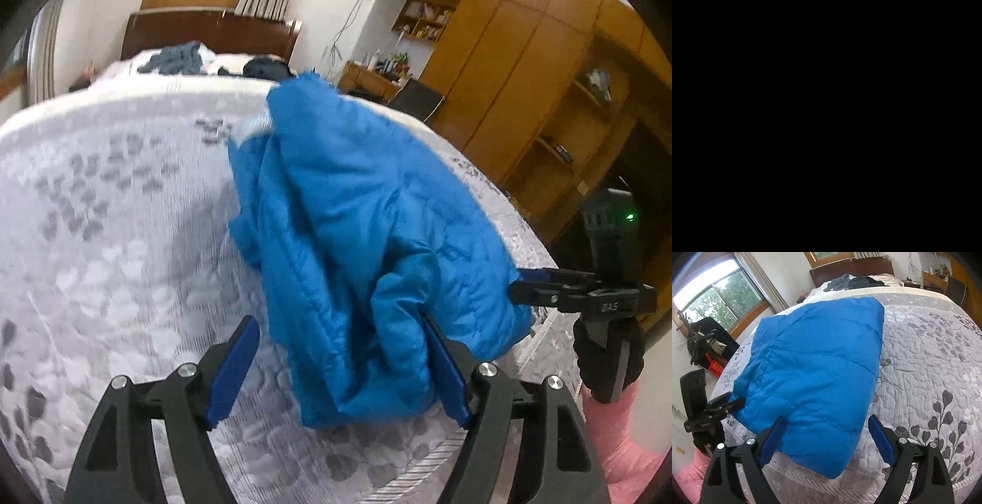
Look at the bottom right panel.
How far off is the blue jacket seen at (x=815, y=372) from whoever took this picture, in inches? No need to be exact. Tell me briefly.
The blue jacket seen at (x=815, y=372) lies at roughly 4in from the camera.
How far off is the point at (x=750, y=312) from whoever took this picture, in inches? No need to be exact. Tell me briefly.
The point at (x=750, y=312) lies at roughly 57in from the camera.
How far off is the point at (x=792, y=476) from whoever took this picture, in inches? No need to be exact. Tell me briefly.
The point at (x=792, y=476) lies at roughly 6in from the camera.
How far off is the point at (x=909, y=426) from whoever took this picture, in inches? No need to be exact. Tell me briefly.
The point at (x=909, y=426) lies at roughly 5in from the camera.
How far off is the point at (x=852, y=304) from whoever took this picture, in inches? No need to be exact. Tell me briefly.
The point at (x=852, y=304) lies at roughly 6in from the camera.
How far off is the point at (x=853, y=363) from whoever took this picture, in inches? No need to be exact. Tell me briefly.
The point at (x=853, y=363) lies at roughly 4in from the camera.
